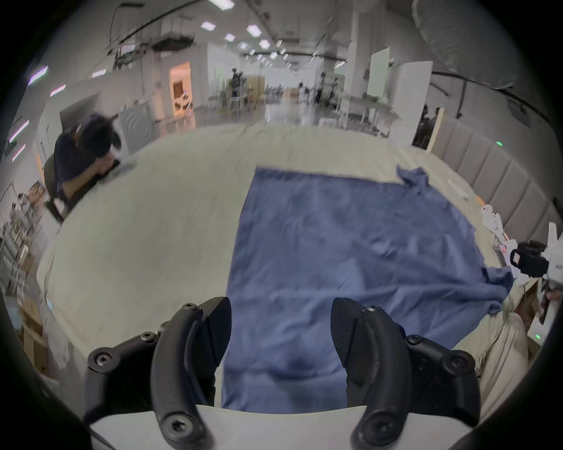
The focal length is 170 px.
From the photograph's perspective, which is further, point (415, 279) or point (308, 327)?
point (415, 279)

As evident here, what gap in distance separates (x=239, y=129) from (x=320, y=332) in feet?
2.850

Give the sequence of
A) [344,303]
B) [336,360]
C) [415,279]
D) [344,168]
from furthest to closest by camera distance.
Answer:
[344,168] → [415,279] → [336,360] → [344,303]

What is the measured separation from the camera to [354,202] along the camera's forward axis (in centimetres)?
33.4

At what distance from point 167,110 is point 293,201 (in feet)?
26.298

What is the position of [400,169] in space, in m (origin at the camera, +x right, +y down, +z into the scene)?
(0.425, -0.203, 0.481)

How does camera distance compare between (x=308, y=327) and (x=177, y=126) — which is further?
(x=177, y=126)

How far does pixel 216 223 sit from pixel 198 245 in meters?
0.052

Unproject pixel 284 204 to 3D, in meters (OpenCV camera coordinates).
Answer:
(0.005, -0.041, 0.316)

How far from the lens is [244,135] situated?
65.0 centimetres

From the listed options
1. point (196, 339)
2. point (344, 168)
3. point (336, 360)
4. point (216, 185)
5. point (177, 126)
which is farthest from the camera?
point (177, 126)

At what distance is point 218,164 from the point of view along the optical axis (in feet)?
1.426

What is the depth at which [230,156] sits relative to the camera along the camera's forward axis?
474 mm

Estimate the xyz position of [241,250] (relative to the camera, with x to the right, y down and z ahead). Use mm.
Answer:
(-60, 37, 240)

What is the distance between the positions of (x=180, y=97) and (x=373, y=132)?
7.180 metres

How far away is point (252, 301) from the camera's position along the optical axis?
188 mm

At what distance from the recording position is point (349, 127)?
3.211m

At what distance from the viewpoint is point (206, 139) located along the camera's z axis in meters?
0.624

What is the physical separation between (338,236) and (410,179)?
38.9 centimetres

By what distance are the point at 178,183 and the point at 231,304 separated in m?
0.346

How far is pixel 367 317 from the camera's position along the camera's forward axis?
0.068m

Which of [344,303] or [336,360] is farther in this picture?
[336,360]

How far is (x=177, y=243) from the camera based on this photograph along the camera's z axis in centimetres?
24.4
